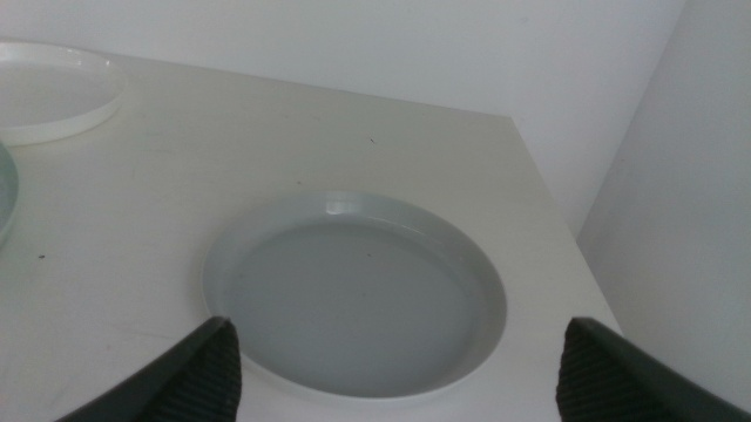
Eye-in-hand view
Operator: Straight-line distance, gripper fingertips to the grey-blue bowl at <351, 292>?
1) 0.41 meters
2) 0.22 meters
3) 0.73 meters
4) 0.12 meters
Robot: 2)
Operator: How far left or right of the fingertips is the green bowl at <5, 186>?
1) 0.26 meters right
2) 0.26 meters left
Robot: 2)
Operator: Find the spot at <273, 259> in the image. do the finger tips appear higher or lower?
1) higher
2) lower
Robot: 2)
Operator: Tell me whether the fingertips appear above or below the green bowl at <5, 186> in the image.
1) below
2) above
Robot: 1)
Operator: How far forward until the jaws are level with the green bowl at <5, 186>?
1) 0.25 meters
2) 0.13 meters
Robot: 1)
